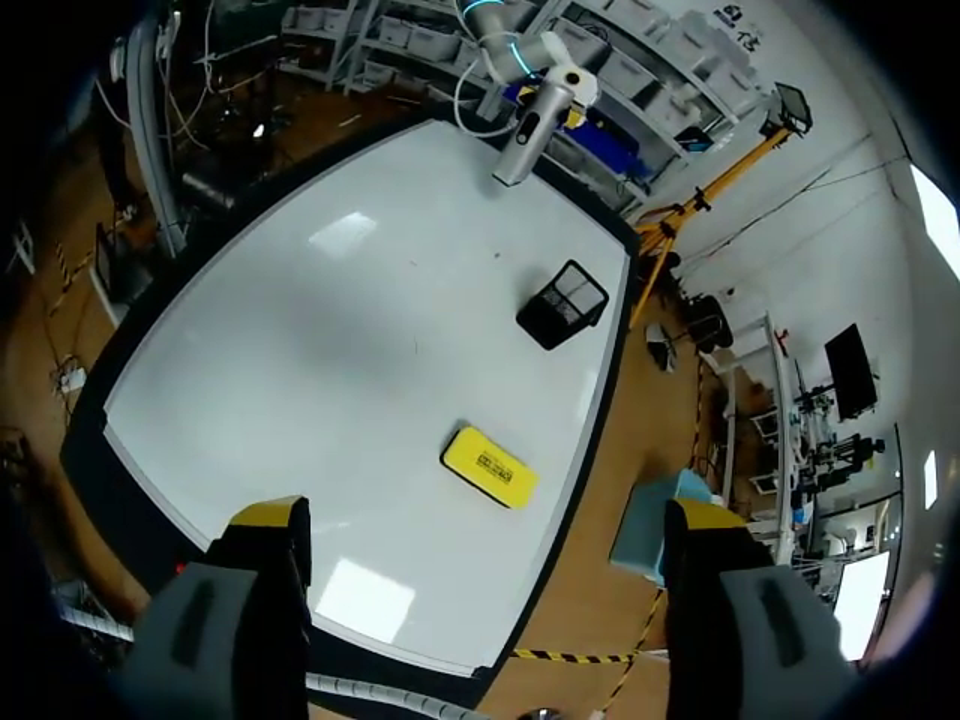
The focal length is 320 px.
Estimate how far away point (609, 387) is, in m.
0.493
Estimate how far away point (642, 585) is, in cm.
127.1
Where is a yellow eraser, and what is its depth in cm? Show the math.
Position in the image: (471, 453)
Endpoints: (478, 487), (503, 451)
Size in pixels = √((503 − 478)² + (487 − 451)²) = 44 px
True size ≈ 4.9 cm
Distance = focal length × true size / size in pixels = 320 × 4.9 / 44 = 35.6 cm
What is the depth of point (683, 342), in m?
2.157
